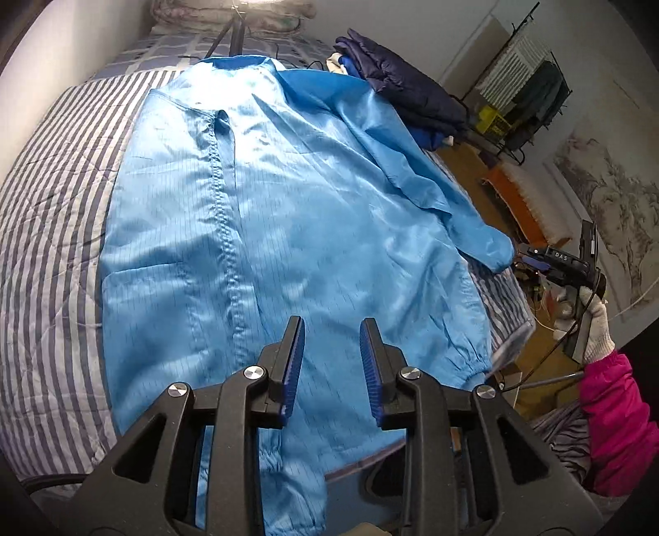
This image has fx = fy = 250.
1. What's the camera depth reading for the large light-blue coat seen at [288, 230]?
10.9 in or so.
2. is the point at [287, 83] more distant from the lens than the point at [171, 391]
Yep
3. does the point at [358, 425] exceed 3 in in distance from the camera
Yep
4. Tell me which of the point at [234, 219] and the point at [522, 297] sits nearer to the lens.
The point at [234, 219], it seems.
5. So how far away from us is the point at [442, 337] in this picture?
Approximately 11.6 in.
6. If I'm looking through this camera, how far away is the point at [170, 141]?
About 10.7 in.
7. From the point at [442, 337], how far is the large light-blue coat seen at [288, 230]?
Roughly 9.2 in in a straight line.
